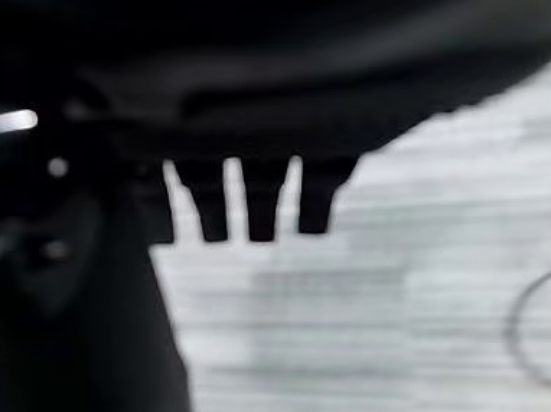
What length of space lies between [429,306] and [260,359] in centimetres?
24.4

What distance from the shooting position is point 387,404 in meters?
0.552

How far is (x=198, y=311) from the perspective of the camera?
2.117 ft

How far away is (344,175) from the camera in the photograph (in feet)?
0.377

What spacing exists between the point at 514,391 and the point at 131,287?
60.4 cm

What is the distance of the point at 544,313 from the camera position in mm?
556

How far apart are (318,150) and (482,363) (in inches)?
22.96

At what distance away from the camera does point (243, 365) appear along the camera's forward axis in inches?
23.89

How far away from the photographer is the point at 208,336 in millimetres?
630

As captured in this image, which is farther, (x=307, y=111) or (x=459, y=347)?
(x=459, y=347)

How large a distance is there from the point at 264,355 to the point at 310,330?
0.246ft

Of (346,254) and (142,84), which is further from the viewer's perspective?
(346,254)

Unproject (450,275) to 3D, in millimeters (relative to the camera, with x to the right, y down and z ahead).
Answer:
(238, 95, 595)

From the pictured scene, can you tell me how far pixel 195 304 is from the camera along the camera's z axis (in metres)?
0.649

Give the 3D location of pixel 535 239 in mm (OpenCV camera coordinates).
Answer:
(342, 45, 585)

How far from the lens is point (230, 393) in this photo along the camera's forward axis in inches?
23.49

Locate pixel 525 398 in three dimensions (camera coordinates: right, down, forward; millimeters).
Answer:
(306, 236, 528)

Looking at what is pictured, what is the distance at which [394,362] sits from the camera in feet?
1.871

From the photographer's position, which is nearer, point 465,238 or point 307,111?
point 307,111

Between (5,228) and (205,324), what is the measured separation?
613mm

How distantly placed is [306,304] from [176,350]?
0.557m
